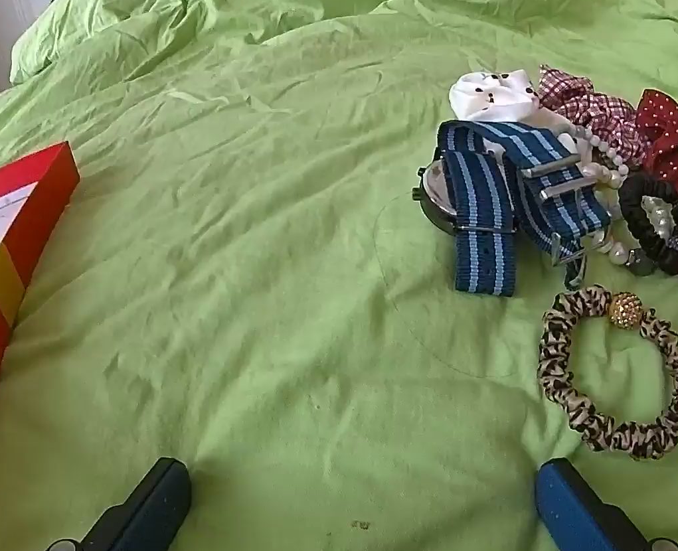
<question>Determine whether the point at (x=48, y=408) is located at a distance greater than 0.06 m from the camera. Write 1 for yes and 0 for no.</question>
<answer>1</answer>
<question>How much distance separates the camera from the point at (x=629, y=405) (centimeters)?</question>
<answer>9.4 cm</answer>
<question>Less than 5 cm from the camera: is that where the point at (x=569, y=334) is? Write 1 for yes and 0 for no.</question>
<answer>0</answer>
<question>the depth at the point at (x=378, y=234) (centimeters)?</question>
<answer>15.0 cm</answer>
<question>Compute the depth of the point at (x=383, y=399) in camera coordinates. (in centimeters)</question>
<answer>10.4 cm</answer>
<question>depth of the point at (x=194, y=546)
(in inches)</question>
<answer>3.1 in</answer>
